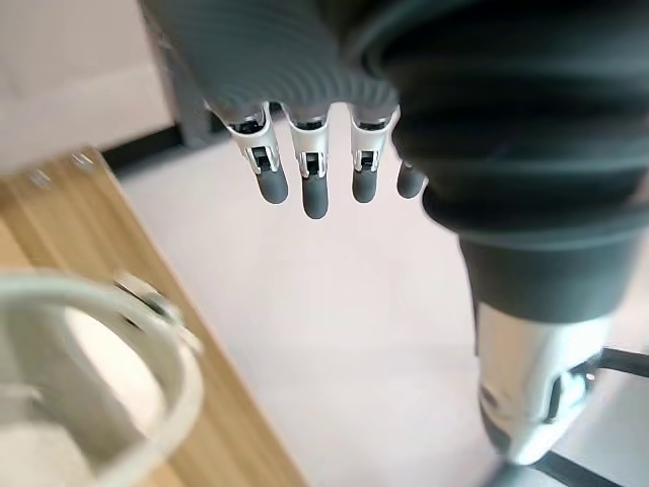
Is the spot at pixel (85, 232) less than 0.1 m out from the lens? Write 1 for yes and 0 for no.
0

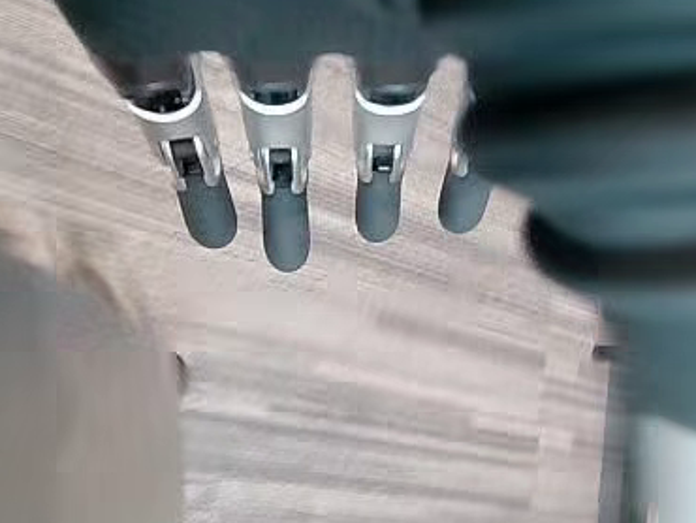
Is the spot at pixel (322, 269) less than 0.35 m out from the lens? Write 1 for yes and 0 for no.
0

